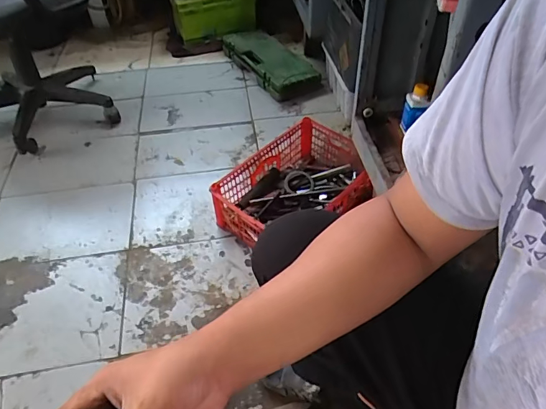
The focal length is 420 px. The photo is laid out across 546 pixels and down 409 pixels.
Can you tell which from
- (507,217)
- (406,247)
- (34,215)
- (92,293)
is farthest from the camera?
(34,215)

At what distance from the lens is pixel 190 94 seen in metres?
1.473

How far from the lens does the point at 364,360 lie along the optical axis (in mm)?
538

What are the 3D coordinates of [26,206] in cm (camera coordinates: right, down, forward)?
(-69.5, 0.6, 120.3)

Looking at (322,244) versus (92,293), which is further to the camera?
(92,293)

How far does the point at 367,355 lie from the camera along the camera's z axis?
0.535 m

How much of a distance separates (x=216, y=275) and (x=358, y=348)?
0.576 m

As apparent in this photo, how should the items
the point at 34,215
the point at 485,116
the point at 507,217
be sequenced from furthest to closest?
the point at 34,215 > the point at 507,217 > the point at 485,116

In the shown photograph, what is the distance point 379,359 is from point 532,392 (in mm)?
261

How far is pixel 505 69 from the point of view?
248mm

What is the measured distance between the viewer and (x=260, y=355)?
37.2cm

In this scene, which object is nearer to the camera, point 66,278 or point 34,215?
point 66,278

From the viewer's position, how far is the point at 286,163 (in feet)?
3.961

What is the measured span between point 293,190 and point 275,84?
425mm

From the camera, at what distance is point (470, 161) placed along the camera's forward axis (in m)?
0.302

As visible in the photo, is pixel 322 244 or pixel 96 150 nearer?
pixel 322 244

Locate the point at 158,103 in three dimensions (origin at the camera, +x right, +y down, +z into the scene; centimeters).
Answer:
(-39.7, -35.0, 146.8)

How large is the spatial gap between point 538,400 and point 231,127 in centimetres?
121.8

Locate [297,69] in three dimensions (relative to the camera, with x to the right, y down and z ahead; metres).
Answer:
(0.082, -0.449, 1.401)

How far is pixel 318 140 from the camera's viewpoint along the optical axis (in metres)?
1.214

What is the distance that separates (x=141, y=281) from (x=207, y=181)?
1.170 ft

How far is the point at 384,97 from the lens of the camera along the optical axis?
3.201 ft

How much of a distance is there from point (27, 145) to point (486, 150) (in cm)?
135.9
